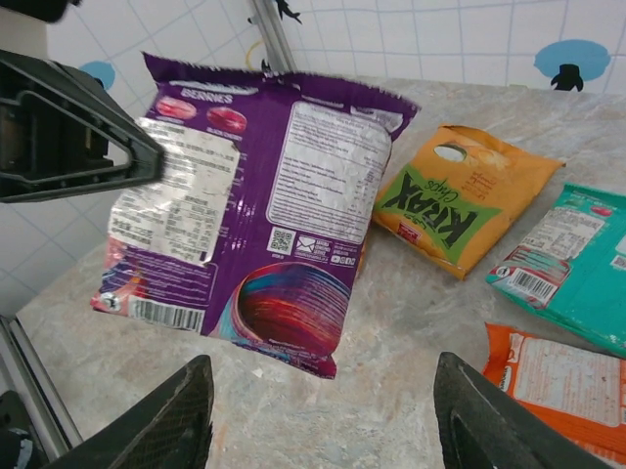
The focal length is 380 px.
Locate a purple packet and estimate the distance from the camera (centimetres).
(245, 215), 17.7 cm
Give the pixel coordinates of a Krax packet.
(460, 200)
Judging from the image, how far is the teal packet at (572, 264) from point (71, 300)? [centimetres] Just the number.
63.6
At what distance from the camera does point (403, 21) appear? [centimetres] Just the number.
63.4
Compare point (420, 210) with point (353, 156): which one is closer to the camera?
point (353, 156)
